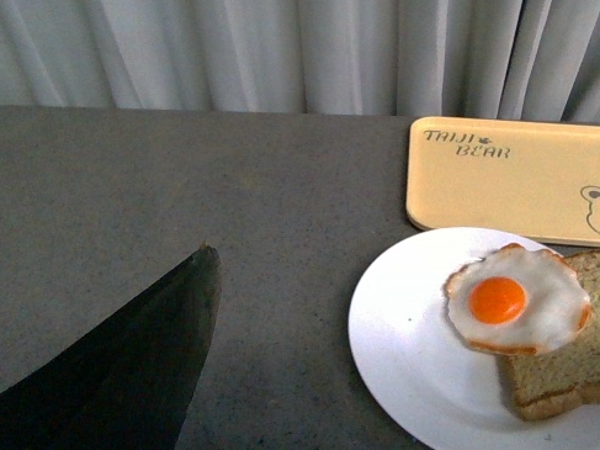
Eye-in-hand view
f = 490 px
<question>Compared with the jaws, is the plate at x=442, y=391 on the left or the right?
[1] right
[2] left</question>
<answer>1</answer>
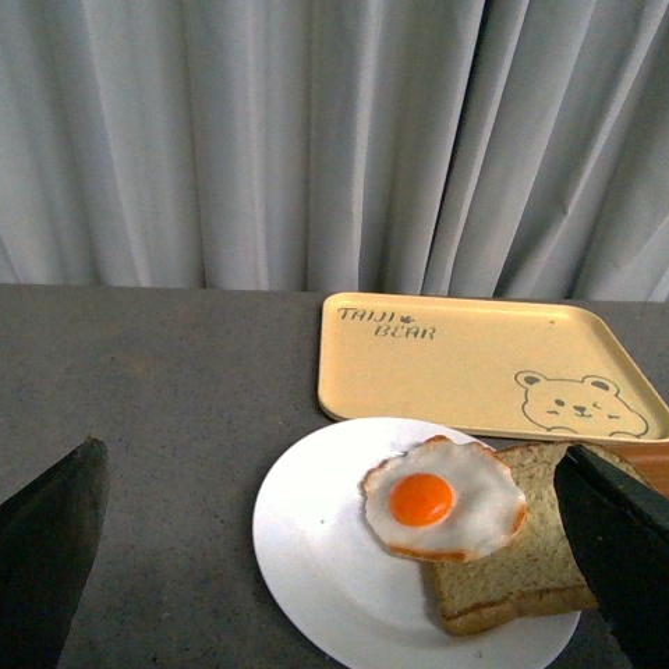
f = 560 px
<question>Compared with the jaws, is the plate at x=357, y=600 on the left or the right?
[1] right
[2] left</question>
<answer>1</answer>
